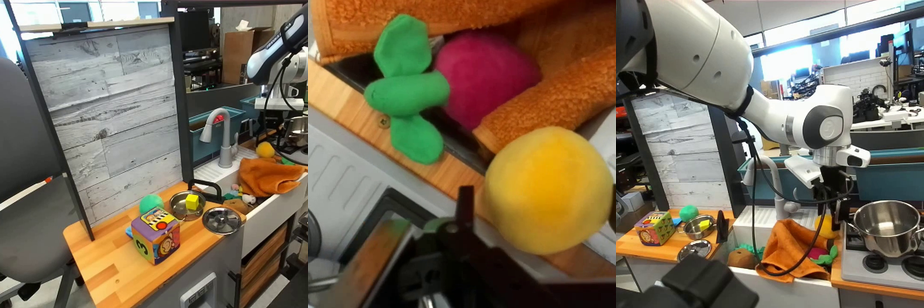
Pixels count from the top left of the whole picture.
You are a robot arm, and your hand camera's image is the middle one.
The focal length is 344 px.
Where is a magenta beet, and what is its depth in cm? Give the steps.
Location: (483, 71)
Endpoints: (454, 36), (503, 103)
Span in pixels = sqrt((503 - 454)**2 + (103 - 36)**2) = 83 px
Actual span ~ 4.6 cm
Depth = focal length * actual span / span in pixels = 344 * 4.6 / 83 = 19.1 cm
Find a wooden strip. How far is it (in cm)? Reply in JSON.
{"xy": [333, 101], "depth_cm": 19.0}
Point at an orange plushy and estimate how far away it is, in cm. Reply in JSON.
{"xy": [549, 187], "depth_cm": 14.8}
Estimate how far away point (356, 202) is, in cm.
19.0
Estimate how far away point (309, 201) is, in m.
0.189
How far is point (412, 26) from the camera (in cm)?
17.0
